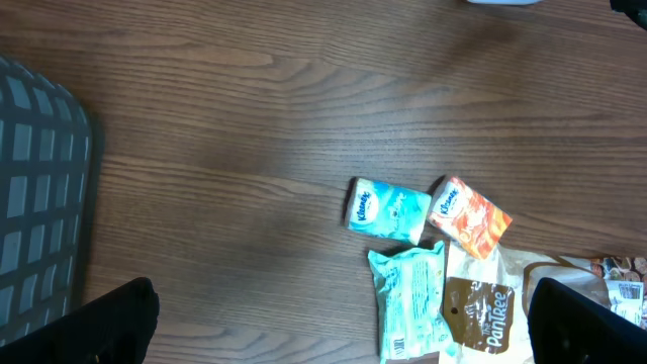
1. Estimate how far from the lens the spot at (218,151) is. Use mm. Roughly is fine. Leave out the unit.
332
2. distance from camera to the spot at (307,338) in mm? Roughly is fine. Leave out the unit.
347
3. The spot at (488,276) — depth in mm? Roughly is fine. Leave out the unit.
338
